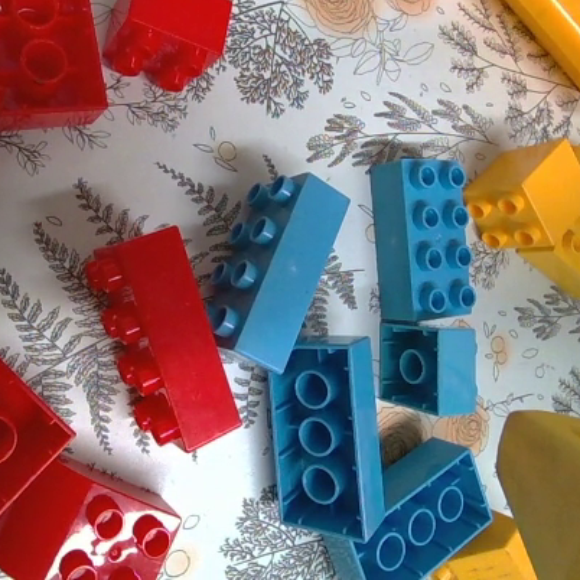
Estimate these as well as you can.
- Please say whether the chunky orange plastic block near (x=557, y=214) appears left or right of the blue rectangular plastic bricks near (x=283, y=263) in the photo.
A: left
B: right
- B
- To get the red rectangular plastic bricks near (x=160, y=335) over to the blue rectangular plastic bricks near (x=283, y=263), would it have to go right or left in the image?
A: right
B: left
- A
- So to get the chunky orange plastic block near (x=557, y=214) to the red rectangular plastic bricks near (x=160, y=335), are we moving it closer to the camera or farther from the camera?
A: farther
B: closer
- B
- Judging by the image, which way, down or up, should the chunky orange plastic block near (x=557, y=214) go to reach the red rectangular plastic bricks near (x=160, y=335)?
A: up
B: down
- B
